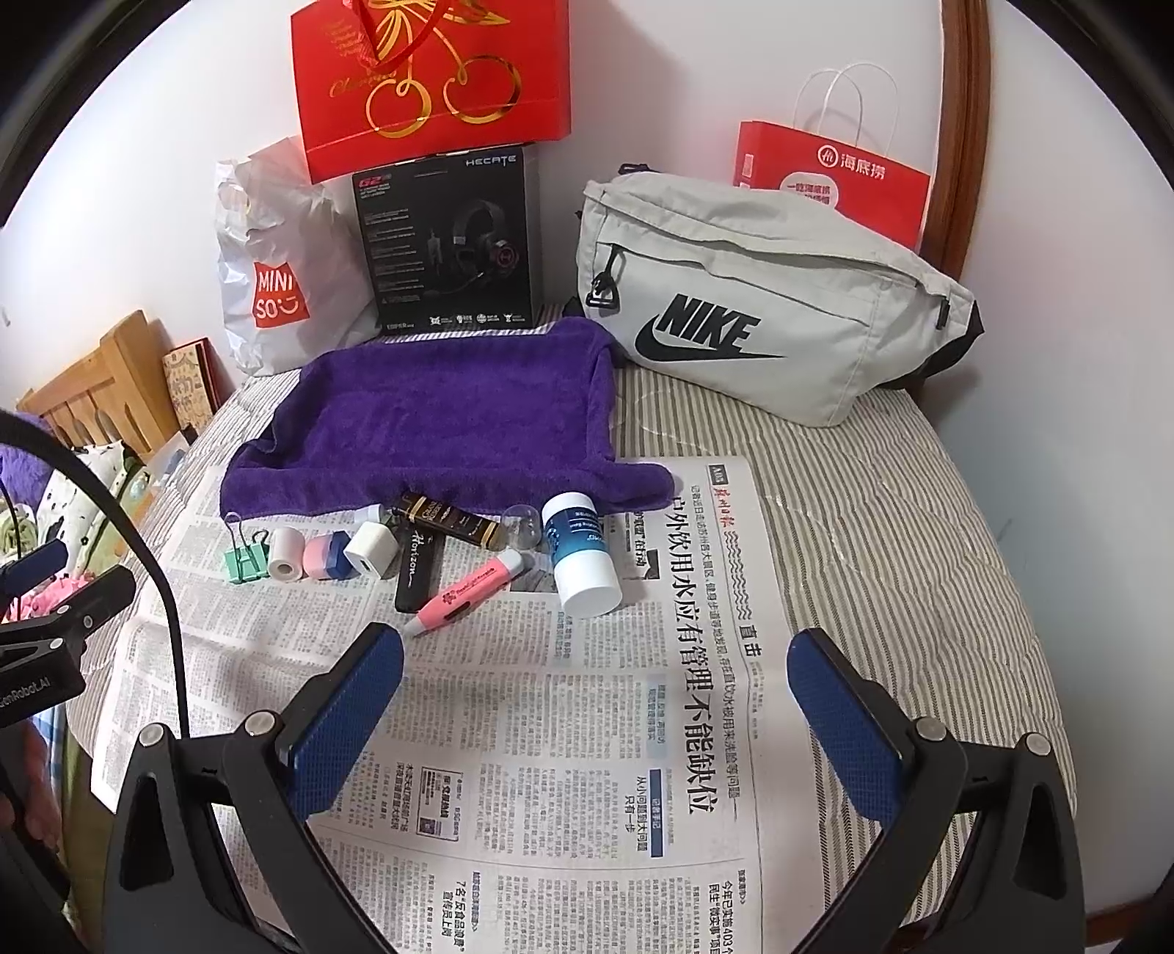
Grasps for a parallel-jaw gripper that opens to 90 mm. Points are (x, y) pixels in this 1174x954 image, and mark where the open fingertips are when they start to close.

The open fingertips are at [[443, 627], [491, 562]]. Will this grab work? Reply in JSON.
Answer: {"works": false, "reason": "slips"}

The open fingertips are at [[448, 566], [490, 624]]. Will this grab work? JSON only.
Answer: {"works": true}

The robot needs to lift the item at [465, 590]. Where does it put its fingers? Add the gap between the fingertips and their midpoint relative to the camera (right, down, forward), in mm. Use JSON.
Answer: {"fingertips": [[452, 575], [483, 613]], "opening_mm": 36, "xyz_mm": [-82, 59, 272]}

